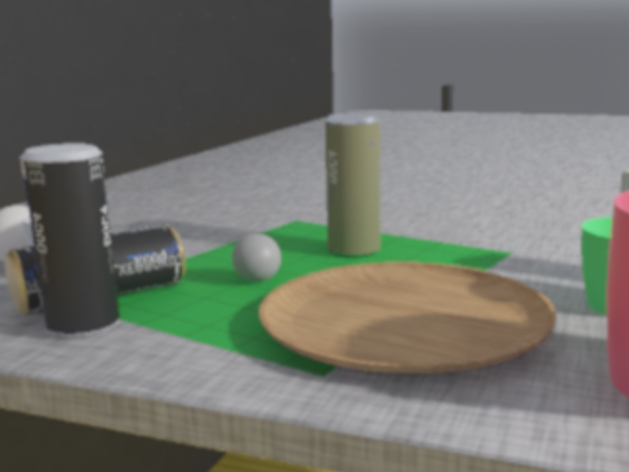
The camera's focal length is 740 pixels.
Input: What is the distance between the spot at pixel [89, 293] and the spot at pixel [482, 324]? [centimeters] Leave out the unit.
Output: 28.4
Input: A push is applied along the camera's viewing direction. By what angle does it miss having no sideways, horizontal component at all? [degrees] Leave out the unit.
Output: 75
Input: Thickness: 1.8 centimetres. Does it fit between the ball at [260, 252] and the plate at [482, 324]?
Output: yes
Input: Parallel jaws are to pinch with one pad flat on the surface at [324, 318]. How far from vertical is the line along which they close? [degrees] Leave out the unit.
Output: 0
